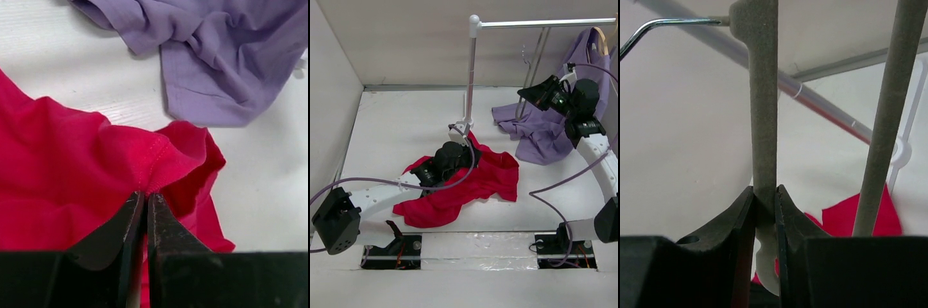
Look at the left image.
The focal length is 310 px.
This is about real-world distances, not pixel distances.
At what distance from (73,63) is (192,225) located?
0.22 metres

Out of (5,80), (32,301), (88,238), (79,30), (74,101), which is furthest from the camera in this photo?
(79,30)

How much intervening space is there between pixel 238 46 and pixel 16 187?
37.6 cm

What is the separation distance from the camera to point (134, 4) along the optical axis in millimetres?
376

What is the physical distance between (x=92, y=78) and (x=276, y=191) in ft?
0.95

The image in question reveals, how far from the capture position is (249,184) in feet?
1.37

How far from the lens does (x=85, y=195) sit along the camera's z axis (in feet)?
0.83

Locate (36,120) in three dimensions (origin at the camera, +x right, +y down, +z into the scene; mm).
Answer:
(-109, -30, 287)

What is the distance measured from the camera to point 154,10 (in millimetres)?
382

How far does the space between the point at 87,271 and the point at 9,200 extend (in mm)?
255

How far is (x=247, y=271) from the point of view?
0.105 feet

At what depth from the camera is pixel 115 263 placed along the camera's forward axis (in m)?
0.07

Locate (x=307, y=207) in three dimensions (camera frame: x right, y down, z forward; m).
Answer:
(0.229, 0.079, 0.454)

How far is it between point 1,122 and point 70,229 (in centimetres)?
11.6

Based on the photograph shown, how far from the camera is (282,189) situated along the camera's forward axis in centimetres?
44.2

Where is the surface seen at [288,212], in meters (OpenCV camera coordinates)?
(0.192, 0.083, 0.434)

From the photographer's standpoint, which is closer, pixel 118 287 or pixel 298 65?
pixel 118 287

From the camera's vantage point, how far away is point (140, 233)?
116 mm

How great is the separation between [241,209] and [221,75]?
0.608ft

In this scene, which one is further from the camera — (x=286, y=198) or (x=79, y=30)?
(x=286, y=198)

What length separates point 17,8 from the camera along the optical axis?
342 millimetres

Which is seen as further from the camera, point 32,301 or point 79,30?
point 79,30

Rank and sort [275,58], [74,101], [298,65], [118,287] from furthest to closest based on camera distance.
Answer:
[298,65] → [275,58] → [74,101] → [118,287]
